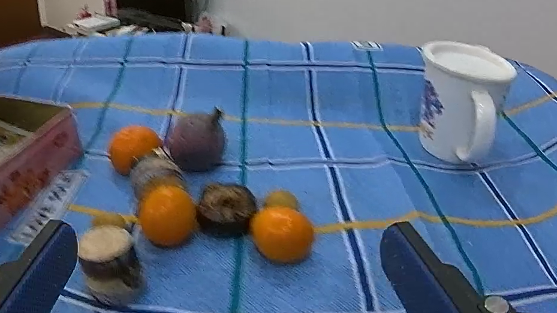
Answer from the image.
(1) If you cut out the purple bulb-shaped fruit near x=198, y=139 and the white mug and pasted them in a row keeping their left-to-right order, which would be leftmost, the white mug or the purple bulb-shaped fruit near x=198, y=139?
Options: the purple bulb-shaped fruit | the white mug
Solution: the purple bulb-shaped fruit
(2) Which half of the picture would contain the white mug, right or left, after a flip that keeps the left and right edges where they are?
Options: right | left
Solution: right
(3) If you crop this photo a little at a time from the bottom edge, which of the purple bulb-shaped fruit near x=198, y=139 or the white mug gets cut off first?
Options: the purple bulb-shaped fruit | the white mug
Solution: the purple bulb-shaped fruit
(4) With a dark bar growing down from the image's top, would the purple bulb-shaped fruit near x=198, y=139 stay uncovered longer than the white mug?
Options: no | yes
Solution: yes
